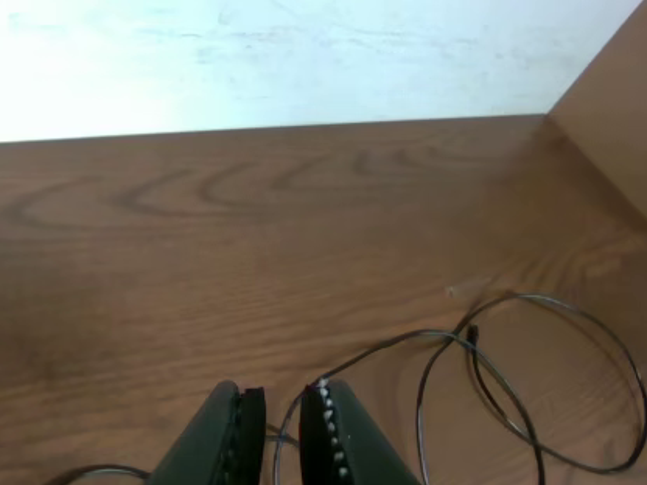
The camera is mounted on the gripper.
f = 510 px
the spot at pixel (28, 252) distance from lens	46.1cm.
depth of the spot at pixel (123, 317)	46.1cm.
which nearer the spot at pixel (353, 81) or the spot at pixel (100, 22)	The spot at pixel (100, 22).
